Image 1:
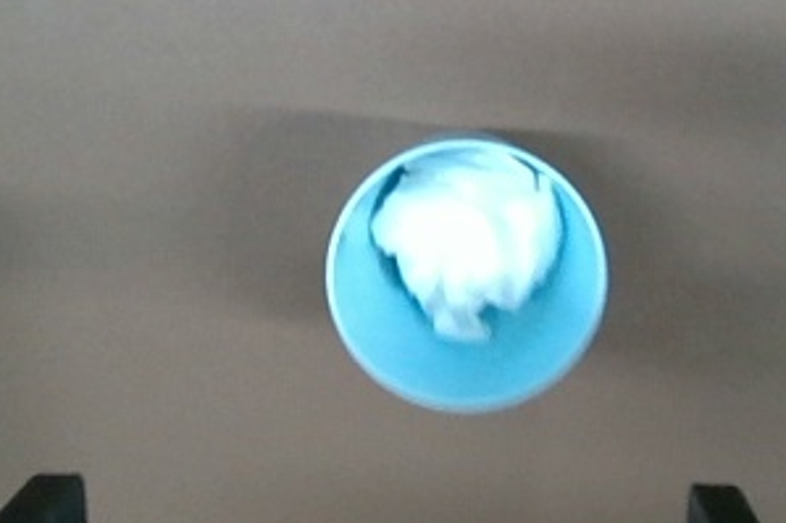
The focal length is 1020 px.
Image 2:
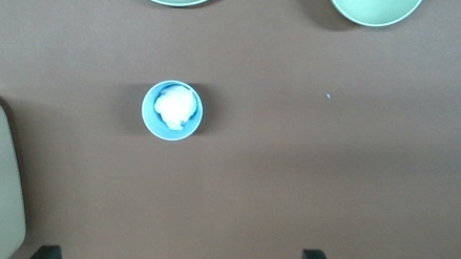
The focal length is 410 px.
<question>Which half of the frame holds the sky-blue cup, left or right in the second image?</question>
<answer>Left</answer>
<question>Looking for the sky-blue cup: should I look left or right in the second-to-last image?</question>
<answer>Right</answer>
